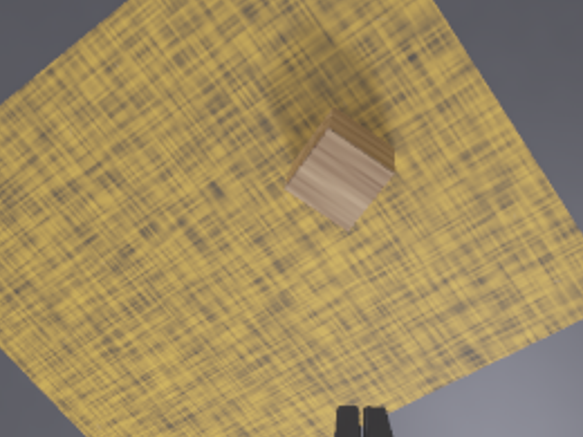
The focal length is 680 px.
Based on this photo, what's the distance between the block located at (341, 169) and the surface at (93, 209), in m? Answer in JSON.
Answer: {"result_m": 0.139}
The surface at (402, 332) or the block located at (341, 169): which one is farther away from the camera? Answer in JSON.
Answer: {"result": "surface at (402, 332)"}
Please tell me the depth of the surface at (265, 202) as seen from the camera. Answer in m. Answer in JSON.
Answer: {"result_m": 0.334}
